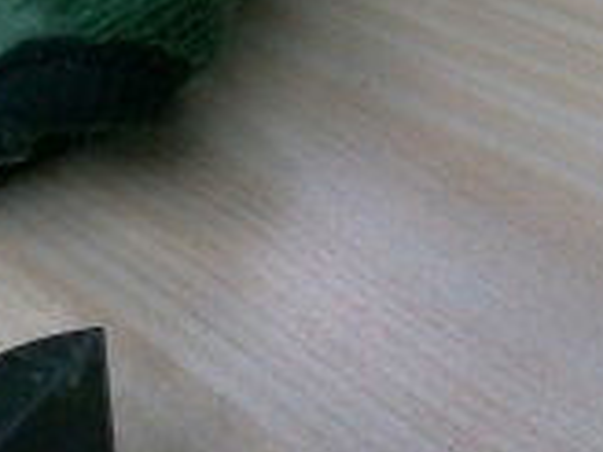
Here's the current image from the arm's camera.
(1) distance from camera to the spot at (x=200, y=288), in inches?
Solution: Roughly 4.6 inches.
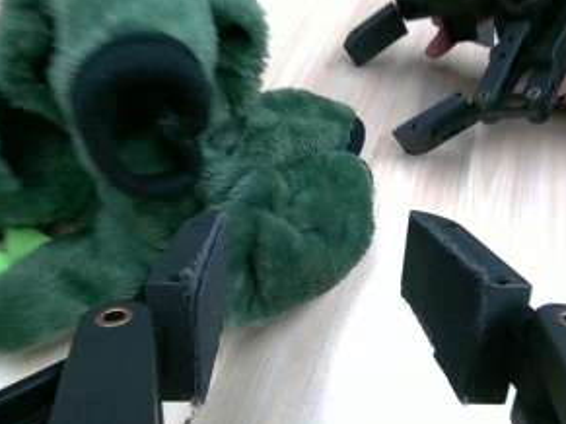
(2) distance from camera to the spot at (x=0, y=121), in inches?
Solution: Roughly 5.4 inches.
